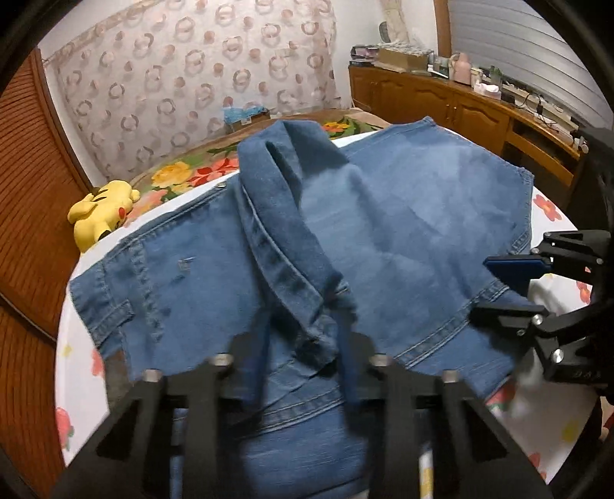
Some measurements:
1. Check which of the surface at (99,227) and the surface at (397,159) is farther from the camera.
the surface at (99,227)
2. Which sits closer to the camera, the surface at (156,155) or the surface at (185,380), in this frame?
the surface at (185,380)
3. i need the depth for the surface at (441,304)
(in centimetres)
12.1 cm
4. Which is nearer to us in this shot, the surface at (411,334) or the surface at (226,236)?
the surface at (411,334)
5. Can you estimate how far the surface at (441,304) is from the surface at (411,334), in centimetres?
2.7 cm
